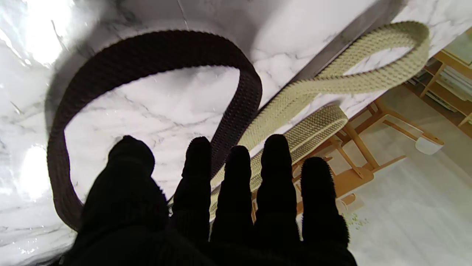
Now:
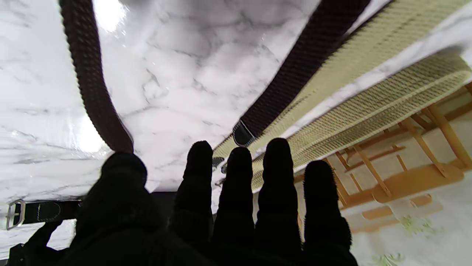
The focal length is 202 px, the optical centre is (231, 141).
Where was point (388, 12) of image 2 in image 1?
[275, 102]
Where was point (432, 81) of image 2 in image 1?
[322, 127]
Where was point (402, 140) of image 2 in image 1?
[329, 152]
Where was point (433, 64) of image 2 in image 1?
[321, 116]
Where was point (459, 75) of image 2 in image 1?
[340, 121]
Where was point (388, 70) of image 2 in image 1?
[293, 122]
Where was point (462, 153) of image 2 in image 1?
[370, 158]
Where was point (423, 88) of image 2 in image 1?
[318, 132]
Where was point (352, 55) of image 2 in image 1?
[261, 125]
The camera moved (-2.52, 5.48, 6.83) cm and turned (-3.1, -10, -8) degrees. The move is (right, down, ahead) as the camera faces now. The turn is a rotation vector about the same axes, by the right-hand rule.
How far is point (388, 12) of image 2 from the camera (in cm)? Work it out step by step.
Match in image 1: (275, 102)
Lens distortion: small
Corrected for the turn = (275, 102) rotated by (3.1, 10, 8) degrees = (321, 97)
Disparity in y = 97 - 12 = 85 px
Pixels from centre = 97 - 141 = -44 px
Depth = (focal length * move down - pixels from centre * move ahead) / disparity = (202 * 5.48 - (-44) * 6.83) / 85 = (1106.96 - (-300.52)) / 85 = 1407.48 / 85 = 16.6 cm
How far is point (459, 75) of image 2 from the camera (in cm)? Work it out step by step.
Match in image 1: (340, 121)
Lens distortion: too large to triangulate
Depth: about 22.5 cm
